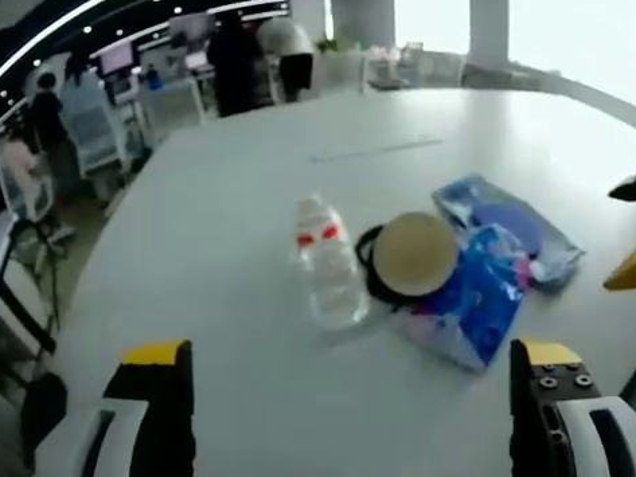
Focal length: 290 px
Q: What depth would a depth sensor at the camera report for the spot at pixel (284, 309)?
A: 0.271 m
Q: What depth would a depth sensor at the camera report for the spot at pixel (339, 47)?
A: 2.894 m
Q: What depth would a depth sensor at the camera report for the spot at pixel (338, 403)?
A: 0.191 m
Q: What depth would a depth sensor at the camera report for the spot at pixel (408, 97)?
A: 0.955 m
